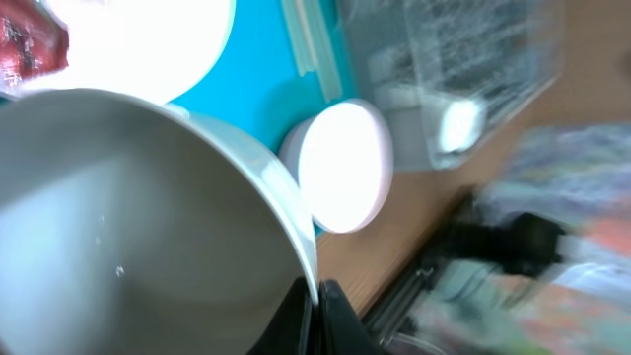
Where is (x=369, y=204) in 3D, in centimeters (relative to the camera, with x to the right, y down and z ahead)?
(5.5, 2.7, 33.5)

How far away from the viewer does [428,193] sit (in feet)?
1.628

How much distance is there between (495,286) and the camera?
0.466 meters

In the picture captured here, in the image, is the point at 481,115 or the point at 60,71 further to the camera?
the point at 481,115

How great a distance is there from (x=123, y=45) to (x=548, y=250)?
1.641 ft

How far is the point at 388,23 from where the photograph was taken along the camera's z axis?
30.0cm

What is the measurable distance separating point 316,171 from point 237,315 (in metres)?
0.178

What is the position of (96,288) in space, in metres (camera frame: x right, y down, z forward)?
(-0.091, 0.045, 0.131)

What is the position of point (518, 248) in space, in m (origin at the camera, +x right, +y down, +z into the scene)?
(0.262, 0.091, 0.413)

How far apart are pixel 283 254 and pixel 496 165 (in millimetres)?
707

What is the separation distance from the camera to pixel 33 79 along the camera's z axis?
16.9 cm

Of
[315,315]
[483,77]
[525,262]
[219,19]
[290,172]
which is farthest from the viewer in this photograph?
[483,77]

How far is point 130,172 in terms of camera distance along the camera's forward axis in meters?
0.128

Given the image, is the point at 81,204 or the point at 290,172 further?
the point at 290,172

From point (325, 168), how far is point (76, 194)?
8.37 inches

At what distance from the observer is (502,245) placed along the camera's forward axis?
428 millimetres

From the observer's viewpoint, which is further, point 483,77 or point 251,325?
point 483,77

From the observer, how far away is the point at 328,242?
1.153ft

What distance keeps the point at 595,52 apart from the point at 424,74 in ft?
2.278

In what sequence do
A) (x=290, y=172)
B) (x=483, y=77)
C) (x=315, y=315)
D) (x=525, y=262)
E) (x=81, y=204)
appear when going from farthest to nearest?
(x=483, y=77) > (x=525, y=262) > (x=290, y=172) > (x=81, y=204) > (x=315, y=315)

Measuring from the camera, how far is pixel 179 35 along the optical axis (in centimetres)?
22.2

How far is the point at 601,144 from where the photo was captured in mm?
781

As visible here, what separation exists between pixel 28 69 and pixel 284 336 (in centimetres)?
19.9
